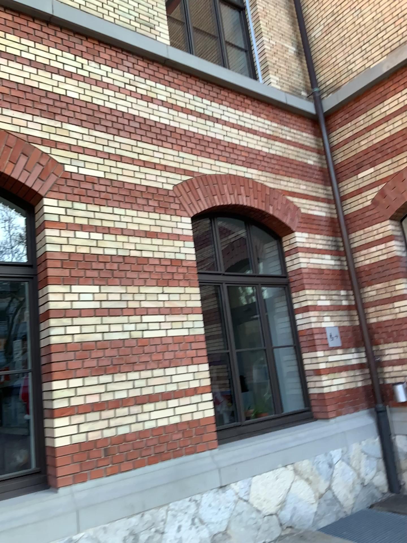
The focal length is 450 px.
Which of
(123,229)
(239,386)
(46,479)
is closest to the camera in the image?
(46,479)

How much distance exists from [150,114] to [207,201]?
111 centimetres

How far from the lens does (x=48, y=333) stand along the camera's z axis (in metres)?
3.65

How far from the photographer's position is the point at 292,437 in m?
4.67

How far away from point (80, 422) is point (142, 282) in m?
1.33

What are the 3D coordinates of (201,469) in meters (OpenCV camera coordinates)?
(-0.01, 1.81, 4.02)

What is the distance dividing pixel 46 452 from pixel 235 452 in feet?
5.77

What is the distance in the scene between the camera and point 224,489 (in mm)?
4105

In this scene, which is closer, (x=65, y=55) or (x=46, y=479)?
(x=46, y=479)

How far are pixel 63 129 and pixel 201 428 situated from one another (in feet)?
10.0

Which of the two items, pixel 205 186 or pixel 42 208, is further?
pixel 205 186

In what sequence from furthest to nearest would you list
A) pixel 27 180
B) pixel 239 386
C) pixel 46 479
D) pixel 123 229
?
pixel 239 386 → pixel 123 229 → pixel 27 180 → pixel 46 479

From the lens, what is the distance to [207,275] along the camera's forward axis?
4.80 metres

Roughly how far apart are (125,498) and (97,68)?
13.1 feet

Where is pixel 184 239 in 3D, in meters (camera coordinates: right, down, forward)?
(-0.19, -0.27, 4.68)

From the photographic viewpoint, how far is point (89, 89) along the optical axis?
4434 millimetres

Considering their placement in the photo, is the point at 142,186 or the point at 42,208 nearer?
the point at 42,208

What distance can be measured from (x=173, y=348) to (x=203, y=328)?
462 mm

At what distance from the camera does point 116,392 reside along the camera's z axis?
3.83 meters

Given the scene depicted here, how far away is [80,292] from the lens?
3.87 m

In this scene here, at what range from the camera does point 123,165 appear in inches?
175

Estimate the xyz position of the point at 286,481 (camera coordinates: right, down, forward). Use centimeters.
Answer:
(84, 217, 453)

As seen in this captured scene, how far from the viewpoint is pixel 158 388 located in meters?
4.07
